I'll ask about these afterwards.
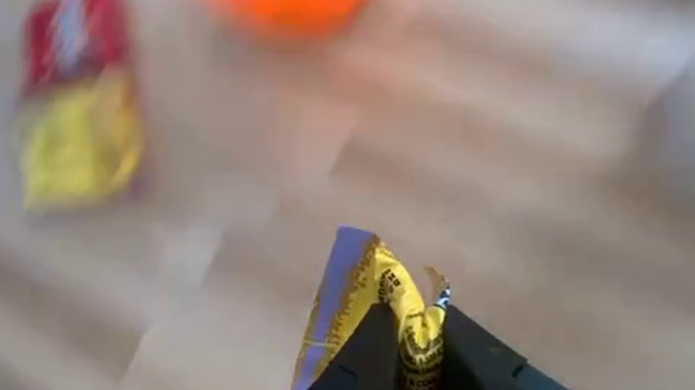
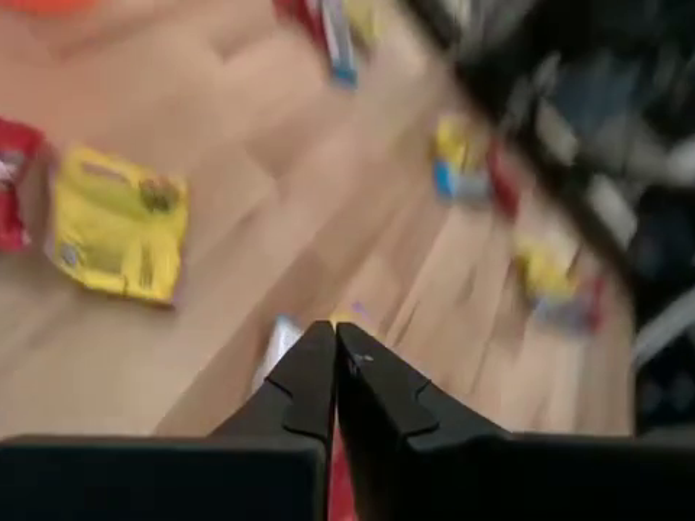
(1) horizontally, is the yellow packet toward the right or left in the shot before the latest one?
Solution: left
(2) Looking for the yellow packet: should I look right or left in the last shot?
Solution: left
